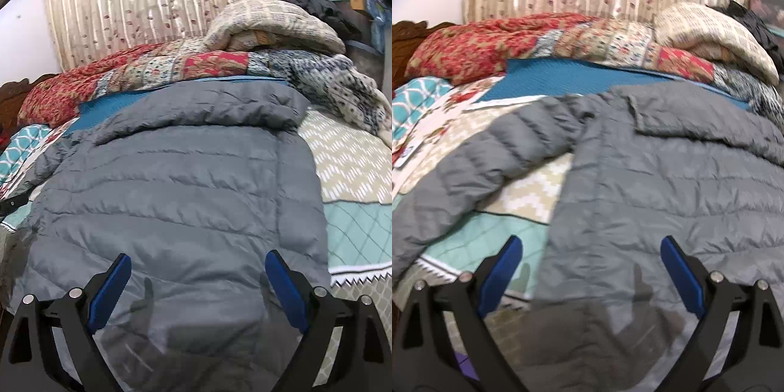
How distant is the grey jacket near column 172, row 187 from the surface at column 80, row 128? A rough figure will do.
65 cm.
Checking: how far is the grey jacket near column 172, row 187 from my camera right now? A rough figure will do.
20 cm.
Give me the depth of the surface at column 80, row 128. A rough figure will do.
60 cm.
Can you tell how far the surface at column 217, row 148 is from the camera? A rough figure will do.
23 cm.
